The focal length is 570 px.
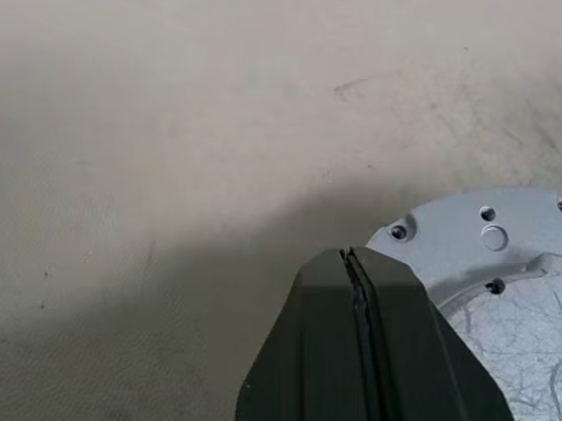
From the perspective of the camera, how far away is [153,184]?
13.1 cm

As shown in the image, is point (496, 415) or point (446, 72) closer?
point (496, 415)

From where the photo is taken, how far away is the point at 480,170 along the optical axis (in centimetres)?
17.0

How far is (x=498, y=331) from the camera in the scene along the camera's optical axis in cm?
9.3

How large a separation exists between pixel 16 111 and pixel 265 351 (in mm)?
92

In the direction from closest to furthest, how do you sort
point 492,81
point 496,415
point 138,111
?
point 496,415, point 138,111, point 492,81

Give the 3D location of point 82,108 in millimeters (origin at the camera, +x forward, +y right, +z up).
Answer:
(134, -47, 24)

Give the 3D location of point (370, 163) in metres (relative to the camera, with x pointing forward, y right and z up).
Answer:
(0.156, 0.025, 0.013)

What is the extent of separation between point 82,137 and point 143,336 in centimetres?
4.9

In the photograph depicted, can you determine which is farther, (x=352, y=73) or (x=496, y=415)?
(x=352, y=73)

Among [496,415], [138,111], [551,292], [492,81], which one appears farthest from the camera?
[492,81]

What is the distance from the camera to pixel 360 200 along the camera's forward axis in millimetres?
149

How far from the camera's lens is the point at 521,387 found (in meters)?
0.088

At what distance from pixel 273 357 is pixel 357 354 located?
1.0 centimetres

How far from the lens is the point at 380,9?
0.191 m

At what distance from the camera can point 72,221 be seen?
120mm

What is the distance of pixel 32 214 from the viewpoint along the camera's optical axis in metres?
0.118

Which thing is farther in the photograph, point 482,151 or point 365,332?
point 482,151

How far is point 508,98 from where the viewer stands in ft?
0.622

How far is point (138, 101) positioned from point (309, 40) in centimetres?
5.9

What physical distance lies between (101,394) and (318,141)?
0.084m

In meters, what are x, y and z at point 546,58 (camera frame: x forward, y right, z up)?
(0.208, 0.100, 0.058)

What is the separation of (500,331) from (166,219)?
0.245 ft
